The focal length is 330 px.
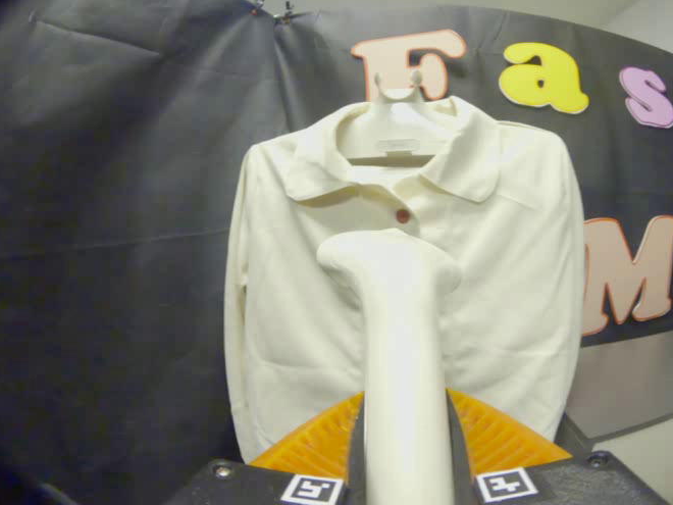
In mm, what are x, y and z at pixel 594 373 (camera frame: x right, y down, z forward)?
(388, 227, 372)

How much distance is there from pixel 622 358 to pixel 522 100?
651 mm

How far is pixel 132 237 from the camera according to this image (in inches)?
18.33

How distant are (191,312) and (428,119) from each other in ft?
1.57

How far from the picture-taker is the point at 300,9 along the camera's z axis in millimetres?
708

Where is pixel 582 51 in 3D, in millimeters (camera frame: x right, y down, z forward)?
(589, -612, 527)

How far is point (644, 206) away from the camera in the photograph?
521 millimetres

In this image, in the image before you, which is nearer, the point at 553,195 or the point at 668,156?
the point at 553,195

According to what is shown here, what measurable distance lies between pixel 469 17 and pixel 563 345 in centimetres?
87.4

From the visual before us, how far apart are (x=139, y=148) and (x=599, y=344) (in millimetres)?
1058

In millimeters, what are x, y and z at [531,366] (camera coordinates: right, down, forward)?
(191, 137, 278)

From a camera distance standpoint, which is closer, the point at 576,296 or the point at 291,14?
the point at 576,296

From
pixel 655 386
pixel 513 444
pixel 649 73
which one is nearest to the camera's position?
pixel 513 444

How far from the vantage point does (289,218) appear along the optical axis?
36.2 cm

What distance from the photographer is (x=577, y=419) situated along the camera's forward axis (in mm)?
274

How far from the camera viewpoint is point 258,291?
367mm

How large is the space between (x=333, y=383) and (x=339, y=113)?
34.5 cm

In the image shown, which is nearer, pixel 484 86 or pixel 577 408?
pixel 577 408

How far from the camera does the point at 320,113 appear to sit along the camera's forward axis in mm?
688

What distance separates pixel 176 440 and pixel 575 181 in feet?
2.44

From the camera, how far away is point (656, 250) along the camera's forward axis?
0.52 m

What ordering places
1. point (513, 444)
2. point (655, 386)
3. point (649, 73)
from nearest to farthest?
point (513, 444) < point (655, 386) < point (649, 73)

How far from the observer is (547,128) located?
0.57m
